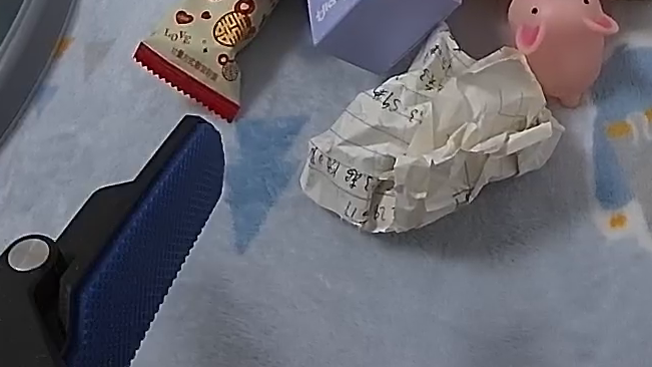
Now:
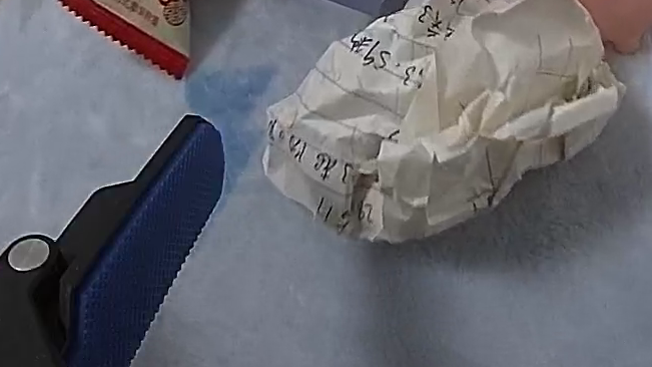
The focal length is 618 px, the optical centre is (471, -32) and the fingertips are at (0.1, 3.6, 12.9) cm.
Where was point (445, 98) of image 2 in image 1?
[438, 130]
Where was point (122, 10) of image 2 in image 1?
[188, 68]
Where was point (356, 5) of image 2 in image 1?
[372, 69]
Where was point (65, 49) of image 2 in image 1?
[129, 98]
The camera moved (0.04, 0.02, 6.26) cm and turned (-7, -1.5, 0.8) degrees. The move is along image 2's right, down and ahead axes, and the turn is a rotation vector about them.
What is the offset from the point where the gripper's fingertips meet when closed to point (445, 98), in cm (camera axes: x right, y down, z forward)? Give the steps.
Match in image 1: (438, 130)
Lens distortion: small
Without the rotation = (438, 130) rotated by (7, 1.5, -0.8) degrees = (457, 52)
Shift in y = 52 − 98 = -46 px
Pixels from centre = 52 − (-32) = 84 px
Depth = (focal length × move down − pixels from centre × move ahead) / shift = (618 × 0.02 − 84 × 6.26) / (-46) = (12.36 − 525.84) / (-46) = -513.48 / (-46) = 11.2 cm
Right of the camera = (x − centre x) × depth / focal length = (445 − 471) × 11.2 / 618 = -0.5 cm
Down from the camera = (y − centre y) × depth / focal length = (98 − (-32)) × 11.2 / 618 = 2.4 cm
From the fingertips = (right, down, depth) − fingertips = (-0.5, 2.4, 11.2) − (0.1, 3.6, 12.9) = (-0.6, -1.2, -1.7) cm
If I closed now, would that point be between the fingertips? maybe
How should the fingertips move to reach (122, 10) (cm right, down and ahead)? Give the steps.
Match in image 1: (188, 68)
Lens distortion: too large to triangulate
Depth ≈ 16.6 cm
Right of the camera ≈ -10.6 cm
Down from the camera ≈ 1.3 cm
From the fingertips = (right, down, depth) − fingertips = (-10.6, 1.3, 16.6) − (0.1, 3.6, 12.9) = (-10.7, -2.3, 3.7) cm
If I closed now, would that point be between the fingertips? no
